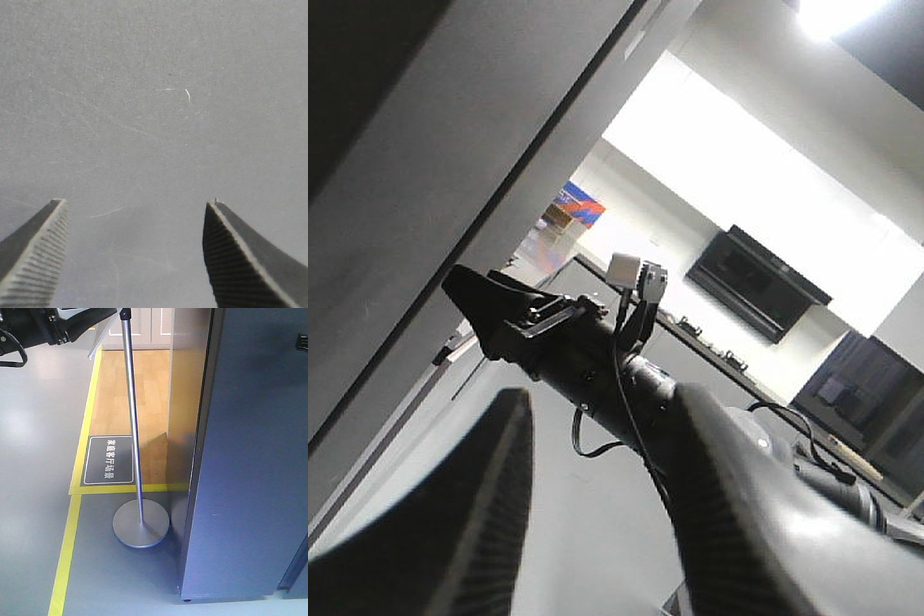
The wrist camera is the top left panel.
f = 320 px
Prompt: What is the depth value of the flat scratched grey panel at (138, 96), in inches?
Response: 6 inches

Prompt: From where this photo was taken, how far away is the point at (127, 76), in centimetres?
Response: 16 centimetres

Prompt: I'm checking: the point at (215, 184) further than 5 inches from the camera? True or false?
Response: true

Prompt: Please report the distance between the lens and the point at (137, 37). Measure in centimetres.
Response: 15 centimetres

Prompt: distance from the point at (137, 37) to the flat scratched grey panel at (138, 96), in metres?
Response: 0.03 metres

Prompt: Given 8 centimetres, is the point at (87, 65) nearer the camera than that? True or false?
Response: false

